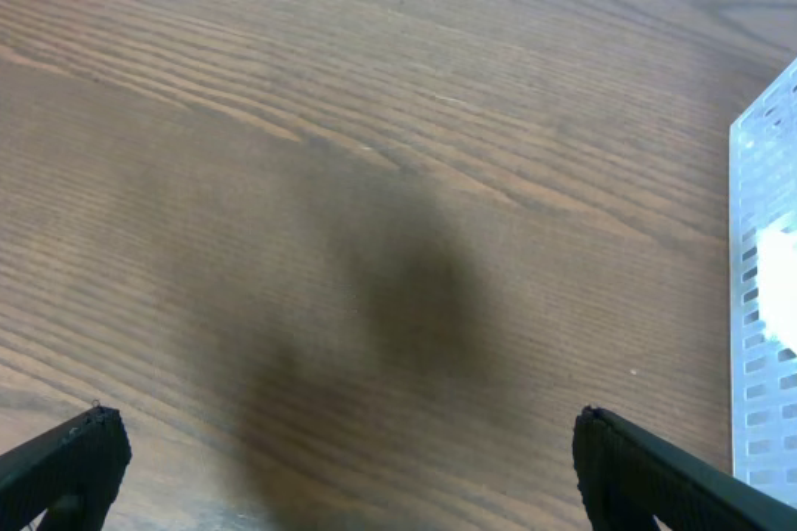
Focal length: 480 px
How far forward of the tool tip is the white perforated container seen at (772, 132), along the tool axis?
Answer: Around 21 cm to go.
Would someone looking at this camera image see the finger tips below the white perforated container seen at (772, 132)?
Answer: Yes.
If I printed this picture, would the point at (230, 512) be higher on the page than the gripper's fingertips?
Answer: No.
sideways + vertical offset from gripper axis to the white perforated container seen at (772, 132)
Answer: You'd move 25 cm right and 2 cm up.
